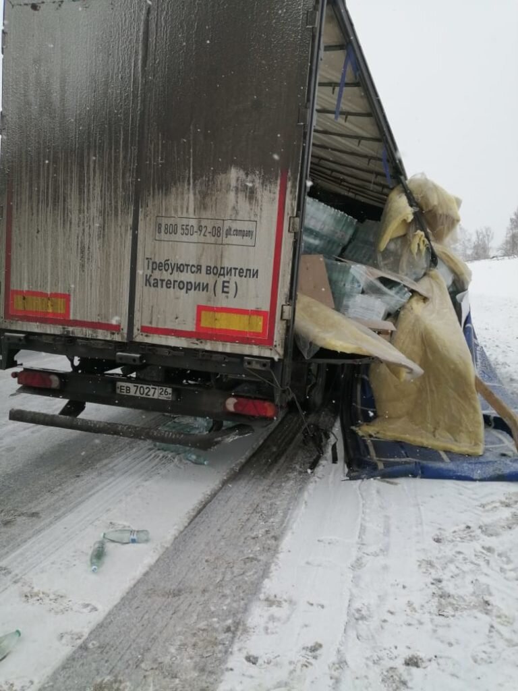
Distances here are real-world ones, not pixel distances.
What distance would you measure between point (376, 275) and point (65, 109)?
11.7 feet

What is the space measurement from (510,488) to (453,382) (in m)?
1.31

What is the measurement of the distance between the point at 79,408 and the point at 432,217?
16.1 feet

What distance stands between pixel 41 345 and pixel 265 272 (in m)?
2.22

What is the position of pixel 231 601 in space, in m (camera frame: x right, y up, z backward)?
(-0.16, -1.47, -2.84)

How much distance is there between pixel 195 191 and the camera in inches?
157

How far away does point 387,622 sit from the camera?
265 cm

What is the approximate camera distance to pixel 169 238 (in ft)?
13.4

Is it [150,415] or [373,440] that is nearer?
[373,440]

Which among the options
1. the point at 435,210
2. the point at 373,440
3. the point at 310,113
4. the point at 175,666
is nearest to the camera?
the point at 175,666

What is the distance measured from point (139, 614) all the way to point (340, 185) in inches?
269

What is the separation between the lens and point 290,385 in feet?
15.4

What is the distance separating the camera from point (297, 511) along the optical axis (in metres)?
4.00

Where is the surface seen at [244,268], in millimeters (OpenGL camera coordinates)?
(-115, 614, -3951)

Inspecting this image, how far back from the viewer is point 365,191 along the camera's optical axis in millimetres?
7664

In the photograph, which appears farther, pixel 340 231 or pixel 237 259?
pixel 340 231

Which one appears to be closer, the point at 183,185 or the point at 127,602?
the point at 127,602

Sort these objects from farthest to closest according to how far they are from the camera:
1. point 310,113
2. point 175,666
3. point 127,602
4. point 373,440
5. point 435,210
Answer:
point 435,210 → point 373,440 → point 310,113 → point 127,602 → point 175,666

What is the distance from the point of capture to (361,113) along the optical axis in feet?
16.9

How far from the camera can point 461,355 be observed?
5285 millimetres

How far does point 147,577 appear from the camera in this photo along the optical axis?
3045 millimetres

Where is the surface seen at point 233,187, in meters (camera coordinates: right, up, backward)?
(-0.20, 1.24, -3.92)

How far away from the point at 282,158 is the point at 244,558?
2.89 metres
